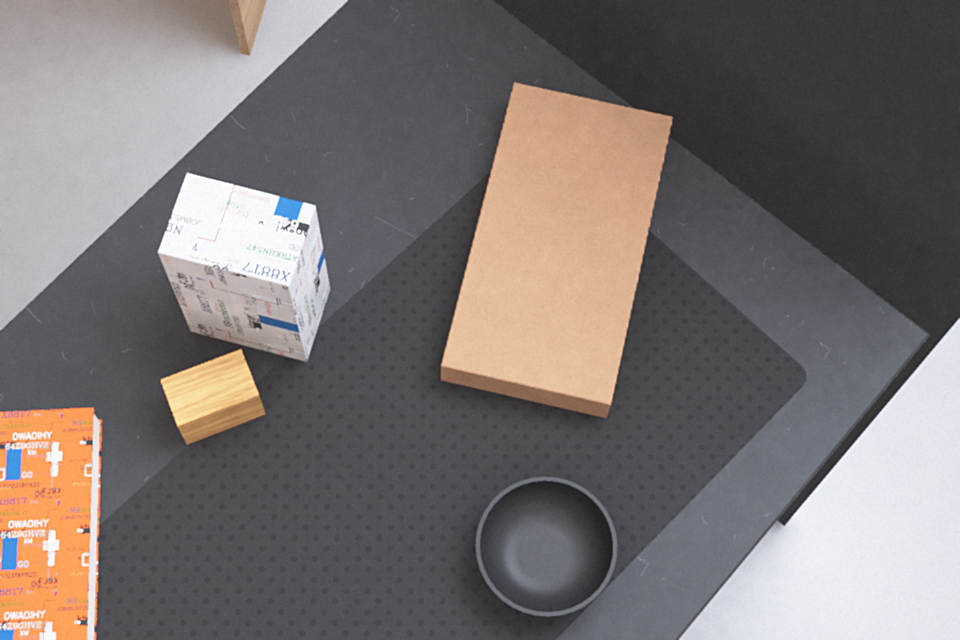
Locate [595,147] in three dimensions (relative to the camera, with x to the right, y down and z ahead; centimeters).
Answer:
(9.2, -13.8, 129.7)

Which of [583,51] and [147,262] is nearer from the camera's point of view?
[147,262]

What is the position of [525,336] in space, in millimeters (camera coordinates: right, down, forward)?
(35, 13, 1239)

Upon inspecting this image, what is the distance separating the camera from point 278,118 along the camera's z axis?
4.394 feet

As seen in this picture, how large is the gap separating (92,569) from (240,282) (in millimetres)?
246

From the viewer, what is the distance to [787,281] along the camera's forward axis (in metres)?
1.298

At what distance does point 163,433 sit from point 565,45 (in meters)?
0.587

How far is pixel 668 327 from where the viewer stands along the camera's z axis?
1.282m

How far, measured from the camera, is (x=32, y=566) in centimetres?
117.4

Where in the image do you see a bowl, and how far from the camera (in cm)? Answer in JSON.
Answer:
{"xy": [546, 546], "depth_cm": 121.4}

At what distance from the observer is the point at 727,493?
4.054ft

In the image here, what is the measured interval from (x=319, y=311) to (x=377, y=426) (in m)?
0.101

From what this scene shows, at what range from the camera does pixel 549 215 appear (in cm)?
127.5

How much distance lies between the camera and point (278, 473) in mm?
1233

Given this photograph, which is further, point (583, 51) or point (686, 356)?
point (583, 51)

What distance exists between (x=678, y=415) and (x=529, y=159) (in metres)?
0.234

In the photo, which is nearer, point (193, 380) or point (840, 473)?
point (193, 380)

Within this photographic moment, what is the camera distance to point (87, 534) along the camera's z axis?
46.56 inches
